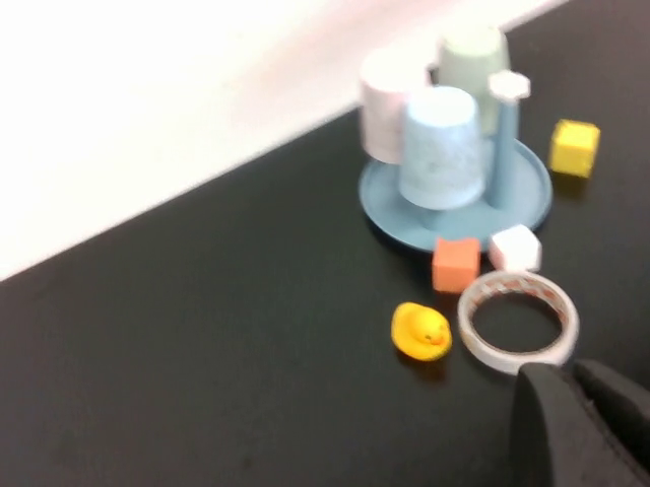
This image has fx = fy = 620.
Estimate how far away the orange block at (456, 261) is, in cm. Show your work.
True size ≈ 4.7 cm
Opposite edges: (456, 240), (456, 292)
Size in the image = 292 − 240 = 52 px
Distance from the camera = focal length × true size / size in the image = 620 × 4.7 / 52 = 56.0 cm
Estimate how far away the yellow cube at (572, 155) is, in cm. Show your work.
True size ≈ 5.5 cm
Opposite edges: (569, 174), (579, 122)
Size in the image = √((579 − 569)² + (174 − 122)²) = 53 px
Distance from the camera = focal length × true size / size in the image = 620 × 5.5 / 53 = 64.3 cm
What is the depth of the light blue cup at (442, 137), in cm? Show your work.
True size ≈ 10.5 cm
Opposite edges: (442, 86), (442, 209)
Size in the image = 209 − 86 = 123 px
Distance from the camera = focal length × true size / size in the image = 620 × 10.5 / 123 = 52.9 cm
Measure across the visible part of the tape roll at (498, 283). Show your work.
True size ≈ 9.4 cm
Opposite edges: (459, 322), (578, 322)
Size in the image = 578 − 459 = 119 px
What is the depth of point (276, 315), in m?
0.560
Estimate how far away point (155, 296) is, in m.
0.590
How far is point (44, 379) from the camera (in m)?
0.537
